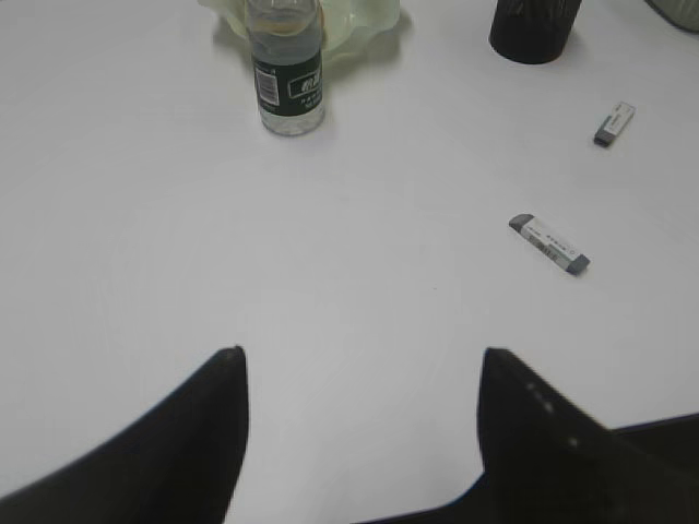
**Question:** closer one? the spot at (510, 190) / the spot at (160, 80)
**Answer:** the spot at (510, 190)

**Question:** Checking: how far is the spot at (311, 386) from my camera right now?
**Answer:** 35.1 centimeters

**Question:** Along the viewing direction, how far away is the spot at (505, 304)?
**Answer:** 38.8 centimeters

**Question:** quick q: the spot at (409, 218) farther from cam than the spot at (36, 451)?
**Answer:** yes

